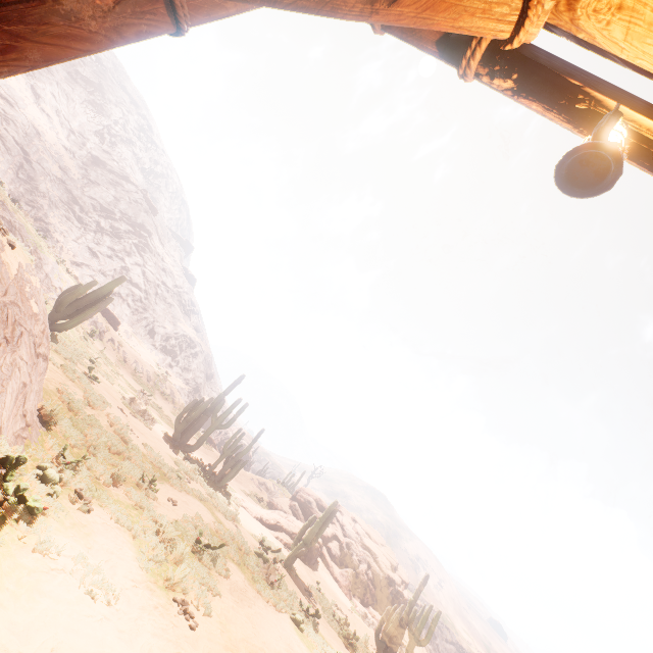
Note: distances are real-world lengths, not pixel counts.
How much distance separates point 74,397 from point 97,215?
46425 millimetres

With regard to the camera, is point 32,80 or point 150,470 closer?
point 150,470

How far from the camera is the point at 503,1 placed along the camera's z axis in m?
1.51

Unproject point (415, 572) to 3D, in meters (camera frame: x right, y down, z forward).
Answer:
(18.44, 50.89, 67.44)

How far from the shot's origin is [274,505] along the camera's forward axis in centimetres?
2605

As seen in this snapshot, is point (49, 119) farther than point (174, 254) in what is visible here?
No

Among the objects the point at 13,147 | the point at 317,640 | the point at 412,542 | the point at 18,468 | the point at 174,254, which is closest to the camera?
the point at 18,468

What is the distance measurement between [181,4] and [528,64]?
176cm

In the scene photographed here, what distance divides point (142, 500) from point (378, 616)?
21660 mm

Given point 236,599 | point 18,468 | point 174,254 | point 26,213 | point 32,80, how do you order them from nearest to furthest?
point 18,468, point 236,599, point 26,213, point 32,80, point 174,254

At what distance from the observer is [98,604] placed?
4027mm

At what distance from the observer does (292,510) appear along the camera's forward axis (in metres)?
26.5

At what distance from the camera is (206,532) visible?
9.84 meters

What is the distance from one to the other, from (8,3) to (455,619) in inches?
3448

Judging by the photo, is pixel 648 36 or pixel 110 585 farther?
pixel 110 585

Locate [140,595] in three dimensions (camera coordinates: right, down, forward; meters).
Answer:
(-2.75, 3.98, 4.83)

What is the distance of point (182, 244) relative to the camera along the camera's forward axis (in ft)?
231

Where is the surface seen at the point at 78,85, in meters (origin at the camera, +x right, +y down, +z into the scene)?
(-43.80, -42.54, 57.56)

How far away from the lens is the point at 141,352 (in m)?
39.4

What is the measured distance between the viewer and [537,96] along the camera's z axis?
1727 millimetres

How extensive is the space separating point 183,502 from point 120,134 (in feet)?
257

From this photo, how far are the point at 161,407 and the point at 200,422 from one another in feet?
33.0

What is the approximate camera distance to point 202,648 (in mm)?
4934
